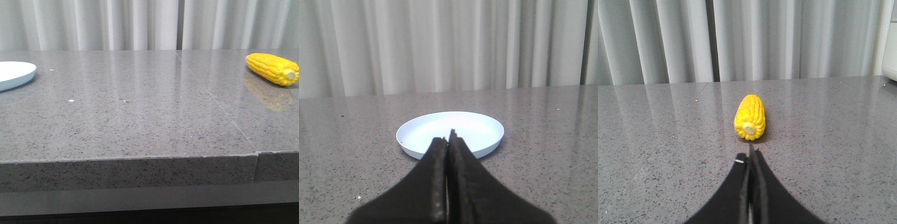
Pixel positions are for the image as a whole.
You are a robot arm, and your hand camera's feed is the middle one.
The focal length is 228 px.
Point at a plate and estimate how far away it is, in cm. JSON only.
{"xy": [476, 128], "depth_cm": 44.7}
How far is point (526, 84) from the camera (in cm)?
79.0
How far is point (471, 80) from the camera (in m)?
0.769
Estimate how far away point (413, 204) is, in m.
0.062
